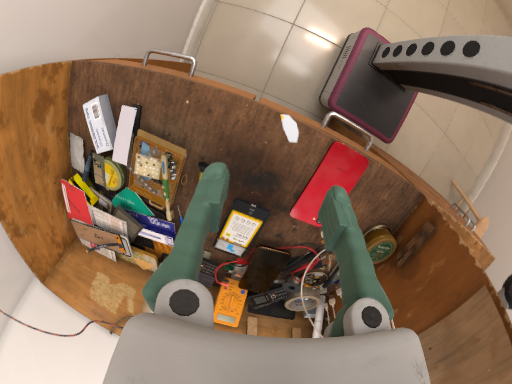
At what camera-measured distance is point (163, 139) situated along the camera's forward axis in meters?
0.297

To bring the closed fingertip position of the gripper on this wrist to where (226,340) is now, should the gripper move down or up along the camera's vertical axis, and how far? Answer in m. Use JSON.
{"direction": "down", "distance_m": 0.032}

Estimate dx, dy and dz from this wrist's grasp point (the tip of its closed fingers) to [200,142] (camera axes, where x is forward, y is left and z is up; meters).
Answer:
(0.163, 0.102, 0.079)

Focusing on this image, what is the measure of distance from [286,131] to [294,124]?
0.016m

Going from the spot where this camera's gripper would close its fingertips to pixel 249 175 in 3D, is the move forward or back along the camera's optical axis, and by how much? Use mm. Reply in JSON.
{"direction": "forward", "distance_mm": 189}

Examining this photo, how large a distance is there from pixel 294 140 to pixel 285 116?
0.129ft

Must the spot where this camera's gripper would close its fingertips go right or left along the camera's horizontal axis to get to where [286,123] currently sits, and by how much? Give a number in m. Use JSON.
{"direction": "right", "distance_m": 0.030}

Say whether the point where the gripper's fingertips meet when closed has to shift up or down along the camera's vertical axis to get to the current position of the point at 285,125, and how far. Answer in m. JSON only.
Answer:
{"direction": "up", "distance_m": 0.098}

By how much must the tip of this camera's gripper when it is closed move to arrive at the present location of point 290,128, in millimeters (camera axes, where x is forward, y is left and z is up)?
(142, -36, 94)

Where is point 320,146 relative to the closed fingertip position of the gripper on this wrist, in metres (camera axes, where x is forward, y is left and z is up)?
(0.153, -0.085, 0.071)

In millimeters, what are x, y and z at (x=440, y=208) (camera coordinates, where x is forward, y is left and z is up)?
(331, -445, -40)

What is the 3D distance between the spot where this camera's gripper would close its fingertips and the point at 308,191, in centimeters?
20.3

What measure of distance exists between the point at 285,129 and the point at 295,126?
1.5 cm

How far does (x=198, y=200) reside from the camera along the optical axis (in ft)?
0.322

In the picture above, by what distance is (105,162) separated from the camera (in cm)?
29.9

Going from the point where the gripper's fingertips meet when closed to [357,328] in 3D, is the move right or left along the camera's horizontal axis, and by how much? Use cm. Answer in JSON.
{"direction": "right", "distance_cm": 2.0}

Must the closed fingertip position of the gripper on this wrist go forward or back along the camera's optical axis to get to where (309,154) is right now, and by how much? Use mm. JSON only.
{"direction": "forward", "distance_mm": 162}

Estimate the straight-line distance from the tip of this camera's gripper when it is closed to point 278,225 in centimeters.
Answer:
25.2

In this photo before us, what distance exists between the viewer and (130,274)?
1.412ft

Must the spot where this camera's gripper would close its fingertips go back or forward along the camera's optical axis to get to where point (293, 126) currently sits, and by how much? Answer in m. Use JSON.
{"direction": "forward", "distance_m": 0.140}
